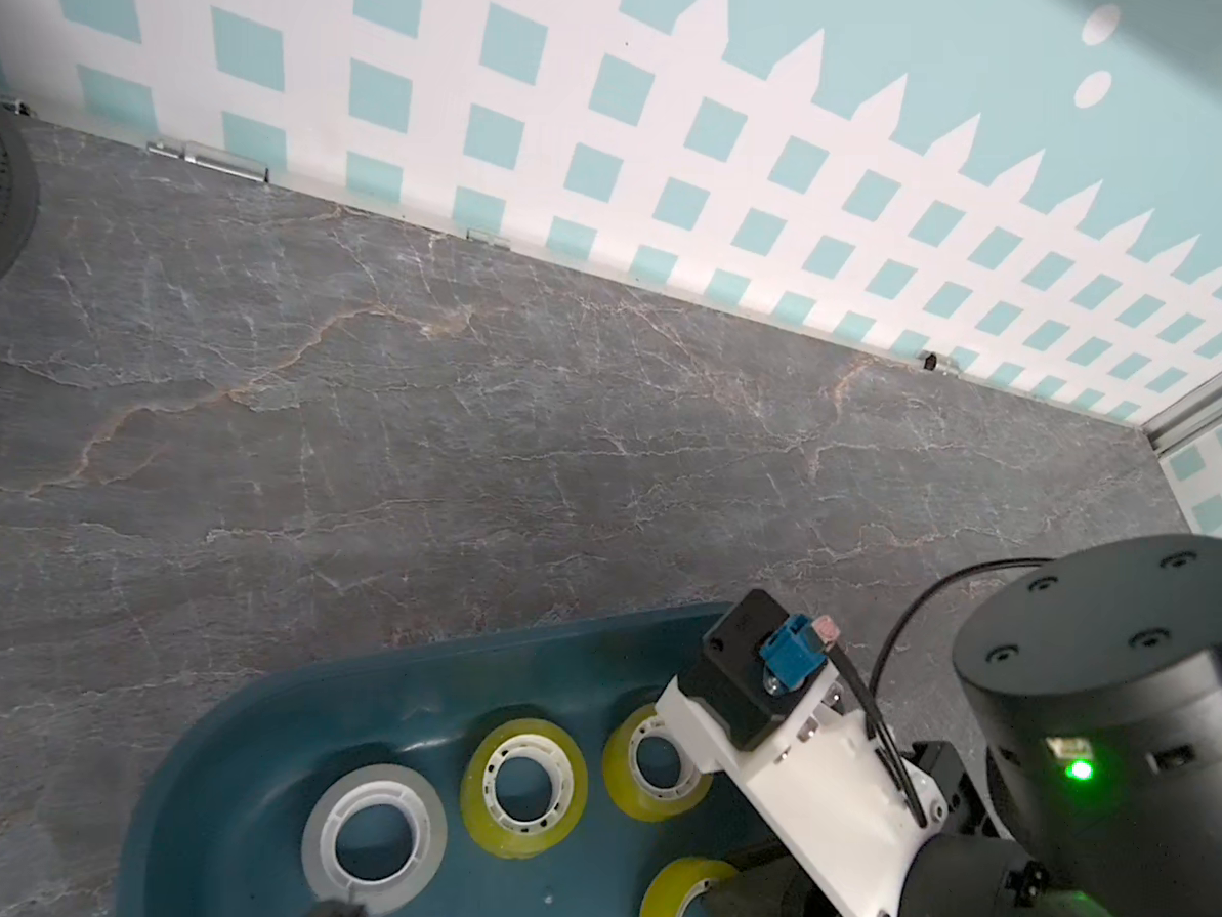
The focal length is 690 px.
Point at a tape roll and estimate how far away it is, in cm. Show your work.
Position in the image: (528, 737)
Opposite edges: (461, 788), (587, 788)
Size in pixels = 587 − 461 = 126 px
True size ≈ 4.9 cm
Distance from the camera = focal length × true size / size in pixels = 690 × 4.9 / 126 = 26.8 cm
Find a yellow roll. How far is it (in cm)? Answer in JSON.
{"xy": [643, 800], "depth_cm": 29.2}
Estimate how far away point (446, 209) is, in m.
0.43
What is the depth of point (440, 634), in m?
0.30
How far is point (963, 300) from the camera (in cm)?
55.7
